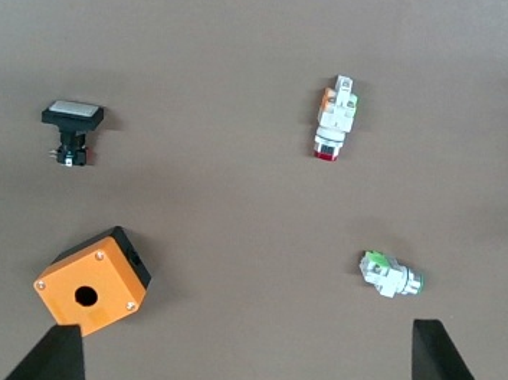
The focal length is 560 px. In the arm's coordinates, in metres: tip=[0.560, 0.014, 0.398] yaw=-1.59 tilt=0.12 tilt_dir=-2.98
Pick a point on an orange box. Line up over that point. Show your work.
Orange box: at (91, 287)
Going straight down, the gripper lands at: (267, 104)
Error right in the image ≈ -0.170 m
Error up in the image ≈ -0.160 m
Image right, in the arm's axes = (cos(yaw), sin(yaw)) = (cos(-1.59), sin(-1.59)) = (-0.019, -1.000)
Image up, in the arm's axes = (-sin(yaw), cos(yaw)) = (1.000, -0.019)
Move = error right * image right + error up * image up = -0.170 * (-0.019, -1.000) + (-0.160) * (1.000, -0.019) = (-0.157, 0.173) m
Target = tip + move = (0.560, 0.014) + (-0.157, 0.173) = (0.403, 0.187) m
Length of the move = sqrt((-0.157)^2 + 0.173^2) = 0.234 m
Lined up already (within 0.02 m)? 0.234 >= 0.02, so no
